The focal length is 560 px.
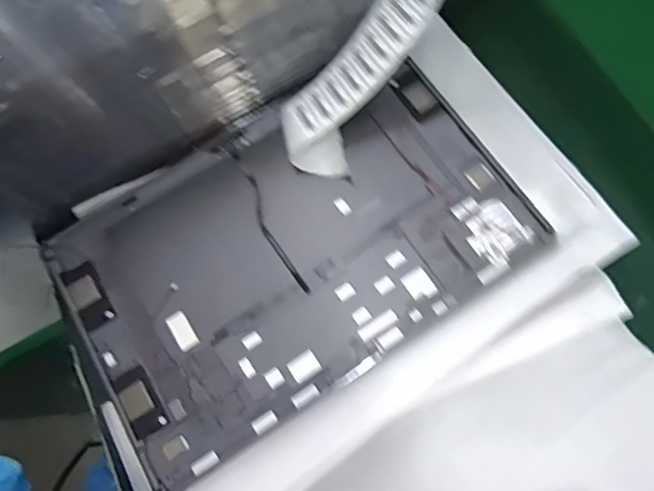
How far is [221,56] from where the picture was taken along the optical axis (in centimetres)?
29.9

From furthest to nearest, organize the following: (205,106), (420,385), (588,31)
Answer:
1. (588,31)
2. (205,106)
3. (420,385)

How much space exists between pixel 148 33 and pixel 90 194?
0.122m

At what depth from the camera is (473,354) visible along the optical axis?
30.2 centimetres

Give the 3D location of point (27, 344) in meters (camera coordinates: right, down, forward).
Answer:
(-0.261, 0.086, 0.500)

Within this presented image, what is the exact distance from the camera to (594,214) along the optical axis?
0.317 m

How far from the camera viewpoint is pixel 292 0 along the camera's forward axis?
0.294 m

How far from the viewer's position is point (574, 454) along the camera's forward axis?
0.304 m

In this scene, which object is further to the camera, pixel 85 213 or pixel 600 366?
pixel 85 213

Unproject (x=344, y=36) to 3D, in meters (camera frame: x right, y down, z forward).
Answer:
(0.011, -0.127, 0.336)

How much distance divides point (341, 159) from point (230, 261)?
0.300 ft

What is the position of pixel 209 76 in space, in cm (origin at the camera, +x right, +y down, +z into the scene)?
(-6.4, -9.3, 30.7)

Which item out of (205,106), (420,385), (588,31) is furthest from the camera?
(588,31)

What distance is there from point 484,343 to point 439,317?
0.090 feet

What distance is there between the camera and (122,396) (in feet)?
1.030

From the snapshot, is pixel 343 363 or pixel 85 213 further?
pixel 85 213

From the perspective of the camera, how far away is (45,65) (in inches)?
9.89

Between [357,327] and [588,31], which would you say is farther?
[588,31]

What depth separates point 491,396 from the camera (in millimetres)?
314

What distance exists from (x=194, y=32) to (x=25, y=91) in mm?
81

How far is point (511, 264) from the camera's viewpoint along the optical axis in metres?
0.314

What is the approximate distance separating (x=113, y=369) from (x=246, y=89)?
0.178 metres

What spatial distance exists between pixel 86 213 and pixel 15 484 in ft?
0.526
